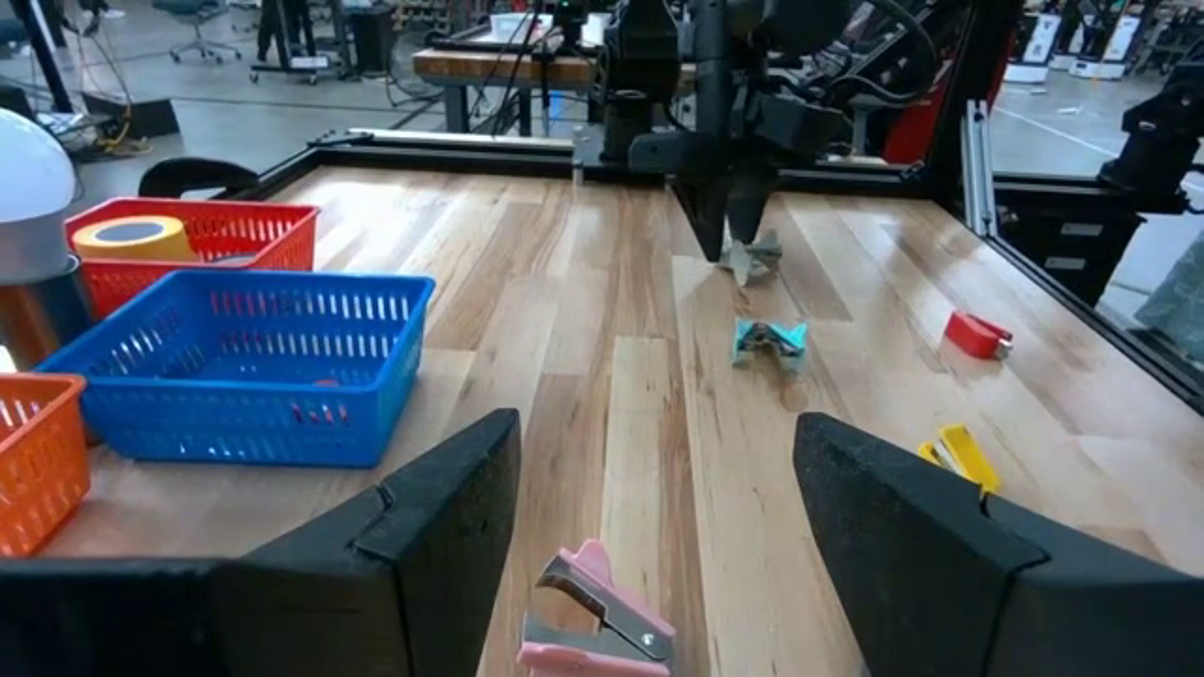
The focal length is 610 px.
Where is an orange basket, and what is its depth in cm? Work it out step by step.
Position in the image: (44, 450)
Endpoints: (45, 375), (45, 540)
Span in pixels = 540 - 375 = 165 px
Physical span ≈ 7.0 cm
Depth = focal length · physical span / span in pixels = 610 · 7.0 / 165 = 25.9 cm
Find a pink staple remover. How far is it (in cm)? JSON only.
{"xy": [629, 649], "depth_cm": 22.0}
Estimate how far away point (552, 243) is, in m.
0.57
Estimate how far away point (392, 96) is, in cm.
351.7
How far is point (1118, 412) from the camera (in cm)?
37.5
